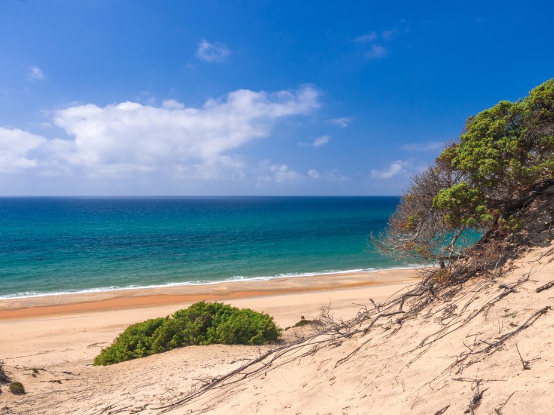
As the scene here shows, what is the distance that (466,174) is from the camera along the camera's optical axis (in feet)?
25.9

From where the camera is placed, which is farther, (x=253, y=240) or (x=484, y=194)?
(x=253, y=240)

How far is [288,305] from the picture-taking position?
18.9 meters

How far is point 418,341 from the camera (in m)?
5.69

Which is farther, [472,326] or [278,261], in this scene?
[278,261]

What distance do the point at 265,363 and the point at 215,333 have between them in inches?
176

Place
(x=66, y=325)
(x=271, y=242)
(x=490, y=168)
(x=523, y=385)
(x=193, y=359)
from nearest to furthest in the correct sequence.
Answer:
(x=523, y=385) < (x=490, y=168) < (x=193, y=359) < (x=66, y=325) < (x=271, y=242)

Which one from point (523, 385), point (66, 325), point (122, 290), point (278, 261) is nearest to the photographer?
point (523, 385)

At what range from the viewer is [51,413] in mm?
7633

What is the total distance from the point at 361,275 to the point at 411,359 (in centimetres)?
2296

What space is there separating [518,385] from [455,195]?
4457 mm

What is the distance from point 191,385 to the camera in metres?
7.60

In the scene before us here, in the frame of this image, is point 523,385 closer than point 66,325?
Yes

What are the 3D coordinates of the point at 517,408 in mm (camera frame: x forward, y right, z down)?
(3318, 2378, 1990)

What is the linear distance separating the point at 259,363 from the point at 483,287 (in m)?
4.75

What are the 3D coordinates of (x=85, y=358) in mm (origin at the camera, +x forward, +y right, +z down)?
(12550, -6422, 5127)

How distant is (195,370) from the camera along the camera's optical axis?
8.85 metres

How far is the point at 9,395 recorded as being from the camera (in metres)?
8.80

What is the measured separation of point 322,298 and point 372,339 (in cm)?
1379

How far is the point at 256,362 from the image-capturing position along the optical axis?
736 centimetres

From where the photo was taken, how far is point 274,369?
6.86 m

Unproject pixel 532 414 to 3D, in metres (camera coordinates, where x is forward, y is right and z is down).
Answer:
(3.15, 2.42, 1.96)

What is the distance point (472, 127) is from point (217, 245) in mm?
36648
